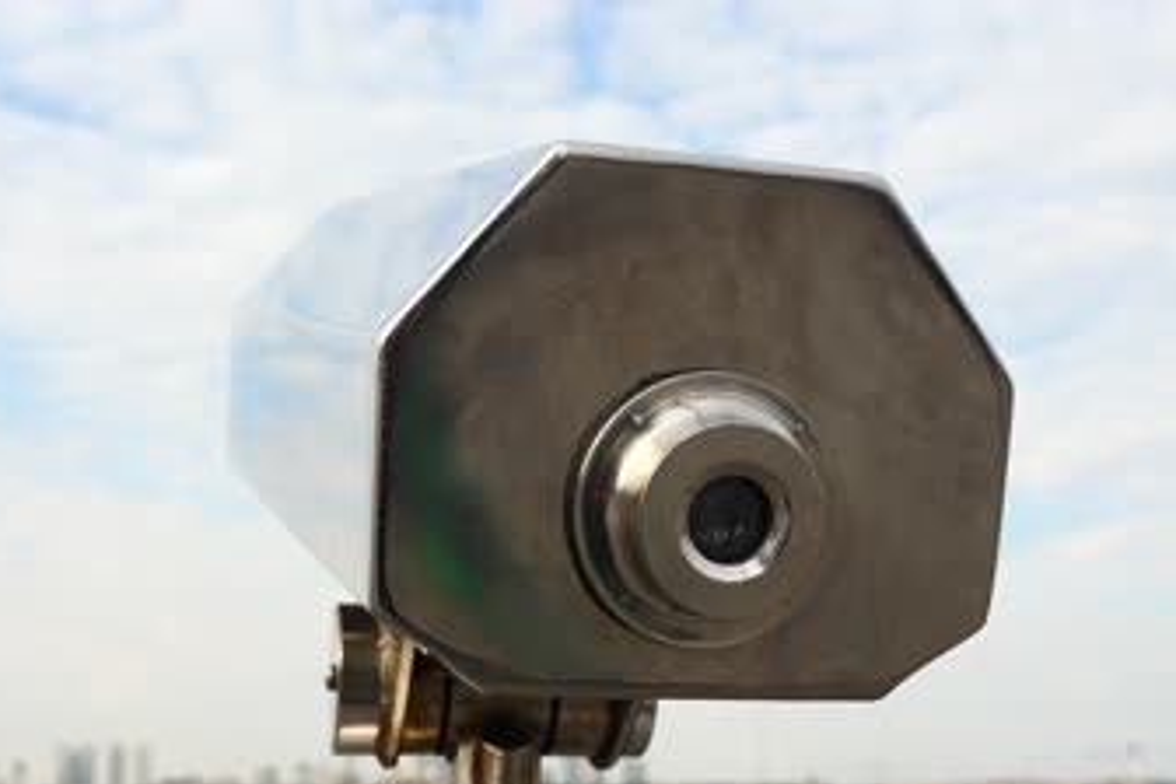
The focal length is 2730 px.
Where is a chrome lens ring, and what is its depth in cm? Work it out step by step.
Pixel: (673, 491)
Opposite edges: (680, 642), (719, 372)
Size in the image = sqrt((719 - 680)^2 + (642 - 372)^2) = 273 px
Real size: about 8.0 cm
Distance from the camera = focal length * real size / size in the image = 2730 * 8.0 / 273 = 80.0 cm
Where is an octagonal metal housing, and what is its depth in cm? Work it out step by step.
Pixel: (540, 362)
Opposite edges: (232, 369), (1002, 460)
Size in the image = sqrt((1002 - 232)^2 + (460 - 369)^2) = 775 px
Real size: about 23.5 cm
Distance from the camera = focal length * real size / size in the image = 2730 * 23.5 / 775 = 82.8 cm
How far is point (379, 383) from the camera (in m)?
0.782
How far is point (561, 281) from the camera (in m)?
0.809
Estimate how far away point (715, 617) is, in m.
0.801
